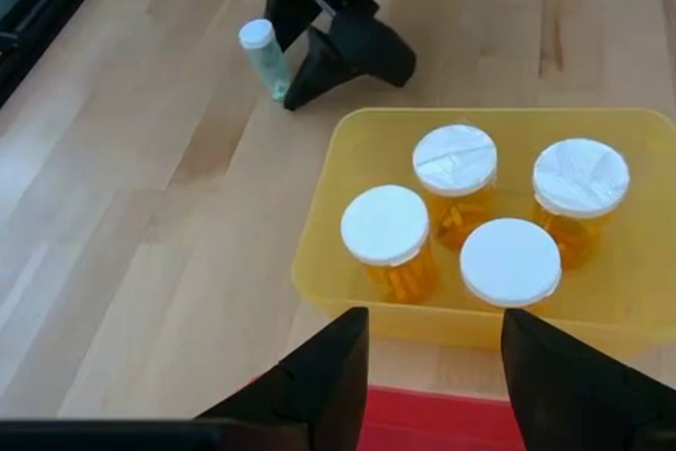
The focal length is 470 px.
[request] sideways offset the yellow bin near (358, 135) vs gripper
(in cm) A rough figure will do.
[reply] 3 to the left
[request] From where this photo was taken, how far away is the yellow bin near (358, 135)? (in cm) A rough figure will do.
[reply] 28
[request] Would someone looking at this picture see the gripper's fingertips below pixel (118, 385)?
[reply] no
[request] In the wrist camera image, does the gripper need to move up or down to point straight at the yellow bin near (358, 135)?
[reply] up
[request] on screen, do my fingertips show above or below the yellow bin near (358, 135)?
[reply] below
